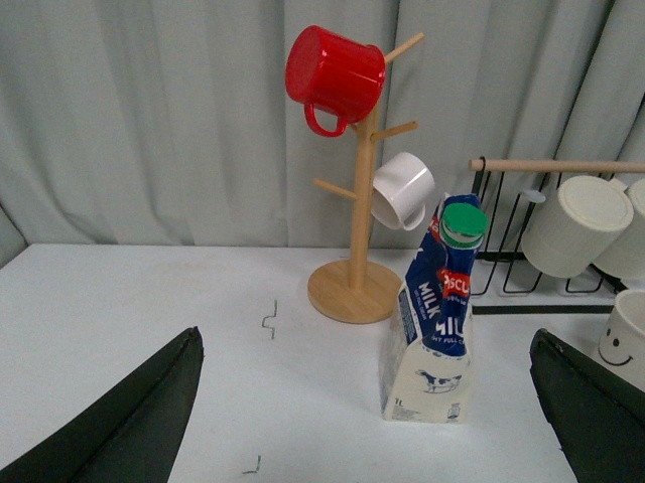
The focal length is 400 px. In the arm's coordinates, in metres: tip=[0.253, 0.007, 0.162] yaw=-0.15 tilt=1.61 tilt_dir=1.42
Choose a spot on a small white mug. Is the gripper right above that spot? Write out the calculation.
Small white mug: at (588, 213)
Spot straight below the gripper: below the image
Offset right in the image ≈ 0.265 m
Offset up in the image ≈ 0.293 m
Image right, in the arm's axes = (cos(yaw), sin(yaw)) = (cos(-0.15), sin(-0.15)) = (0.989, -0.149)
Image up, in the arm's axes = (-sin(yaw), cos(yaw)) = (0.149, 0.989)
Move = offset right × image right + offset up × image up = 0.265 × (0.989, -0.149) + 0.293 × (0.149, 0.989) = (0.306, 0.250) m
Goal = tip + move = (0.253, 0.007) + (0.306, 0.250) = (0.559, 0.257) m
Length of the move = √(0.306² + 0.250²) = 0.395 m
Lined up (within 0.02 m)? 0.395 ≥ 0.02, so no
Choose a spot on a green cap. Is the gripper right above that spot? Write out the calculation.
Green cap: at (465, 221)
Spot straight below the gripper: below the image
Offset right in the image ≈ 0.088 m
Offset up in the image ≈ 0.164 m
Image right, in the arm's axes = (cos(yaw), sin(yaw)) = (cos(-0.15), sin(-0.15)) = (0.989, -0.149)
Image up, in the arm's axes = (-sin(yaw), cos(yaw)) = (0.149, 0.989)
Move = offset right × image right + offset up × image up = 0.088 × (0.989, -0.149) + 0.164 × (0.149, 0.989) = (0.111, 0.149) m
Goal = tip + move = (0.253, 0.007) + (0.111, 0.149) = (0.364, 0.156) m
Length of the move = √(0.111² + 0.149²) = 0.186 m
Lined up (within 0.02 m)? 0.186 ≥ 0.02, so no
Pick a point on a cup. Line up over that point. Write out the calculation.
Cup: at (404, 181)
Spot straight below the gripper: below the image
Offset right in the image ≈ 0.089 m
Offset up in the image ≈ 0.357 m
Image right, in the arm's axes = (cos(yaw), sin(yaw)) = (cos(-0.15), sin(-0.15)) = (0.989, -0.149)
Image up, in the arm's axes = (-sin(yaw), cos(yaw)) = (0.149, 0.989)
Move = offset right × image right + offset up × image up = 0.089 × (0.989, -0.149) + 0.357 × (0.149, 0.989) = (0.141, 0.340) m
Goal = tip + move = (0.253, 0.007) + (0.141, 0.340) = (0.394, 0.347) m
Length of the move = √(0.141² + 0.340²) = 0.368 m
Lined up before moving (within 0.02 m)? 0.368 ≥ 0.02, so no
